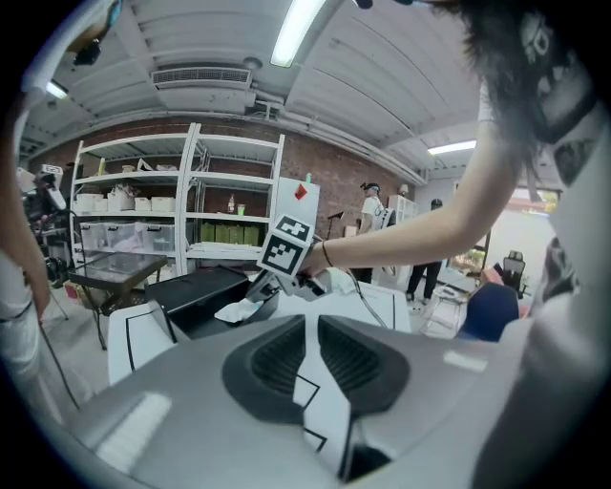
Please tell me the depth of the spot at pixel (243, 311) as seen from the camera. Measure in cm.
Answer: Approx. 30.6 cm
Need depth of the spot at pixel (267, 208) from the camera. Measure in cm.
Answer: Approx. 198.5 cm
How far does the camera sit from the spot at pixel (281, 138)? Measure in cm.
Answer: Approx. 143.2 cm
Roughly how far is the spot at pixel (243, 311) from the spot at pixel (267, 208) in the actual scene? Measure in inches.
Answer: Approx. 73.0 in
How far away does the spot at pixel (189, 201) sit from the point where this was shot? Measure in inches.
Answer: Approx. 66.7 in
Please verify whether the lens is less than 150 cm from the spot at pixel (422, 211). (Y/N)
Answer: N
